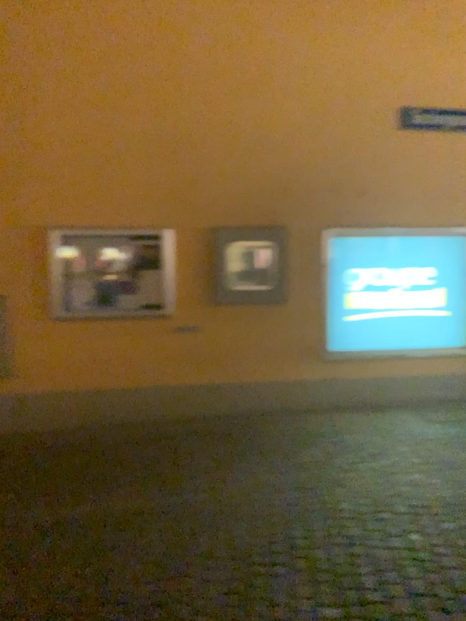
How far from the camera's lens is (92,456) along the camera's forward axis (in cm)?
409

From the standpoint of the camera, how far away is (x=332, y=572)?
8.36ft

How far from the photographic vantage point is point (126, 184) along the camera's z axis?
15.3 feet

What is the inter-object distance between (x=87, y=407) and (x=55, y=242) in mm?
1513

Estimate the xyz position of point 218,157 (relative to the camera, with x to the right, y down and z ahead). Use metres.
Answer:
(-0.12, -1.32, 4.75)

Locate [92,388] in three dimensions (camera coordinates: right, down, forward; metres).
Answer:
(-1.27, 0.77, 4.78)

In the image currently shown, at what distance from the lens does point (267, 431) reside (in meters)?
4.49

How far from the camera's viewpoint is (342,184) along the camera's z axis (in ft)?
16.2

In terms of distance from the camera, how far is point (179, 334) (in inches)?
191

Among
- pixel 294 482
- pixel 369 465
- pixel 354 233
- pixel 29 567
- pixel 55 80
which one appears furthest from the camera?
pixel 354 233

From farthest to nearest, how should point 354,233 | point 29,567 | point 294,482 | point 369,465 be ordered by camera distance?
point 354,233, point 369,465, point 294,482, point 29,567

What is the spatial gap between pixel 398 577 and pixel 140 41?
4418mm

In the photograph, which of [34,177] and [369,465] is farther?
[34,177]

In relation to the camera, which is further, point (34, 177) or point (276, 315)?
point (276, 315)

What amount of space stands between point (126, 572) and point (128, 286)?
8.66 ft

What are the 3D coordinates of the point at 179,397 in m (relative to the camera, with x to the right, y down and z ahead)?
(-0.49, 0.88, 4.92)

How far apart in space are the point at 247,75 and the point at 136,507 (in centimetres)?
370

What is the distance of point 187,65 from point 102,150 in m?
1.06

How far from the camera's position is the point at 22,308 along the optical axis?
462cm

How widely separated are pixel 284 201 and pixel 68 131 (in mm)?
2008

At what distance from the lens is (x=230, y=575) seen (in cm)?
256

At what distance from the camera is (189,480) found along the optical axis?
3.63 meters

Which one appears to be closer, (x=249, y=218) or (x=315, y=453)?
(x=315, y=453)
